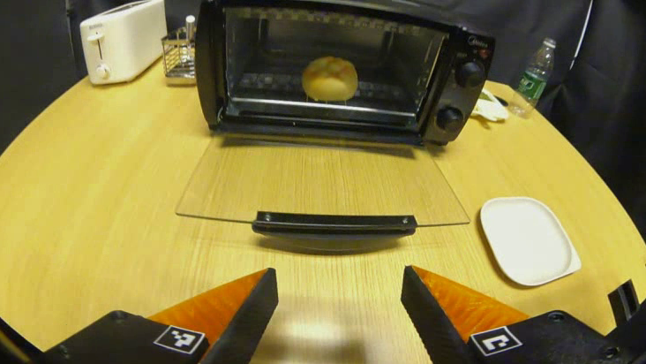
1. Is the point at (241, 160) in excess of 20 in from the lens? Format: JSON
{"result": false}
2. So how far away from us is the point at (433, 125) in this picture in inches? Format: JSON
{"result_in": 12.9}
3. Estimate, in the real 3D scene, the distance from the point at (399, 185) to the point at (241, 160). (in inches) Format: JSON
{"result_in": 7.2}
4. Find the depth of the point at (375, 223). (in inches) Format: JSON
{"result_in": 8.9}
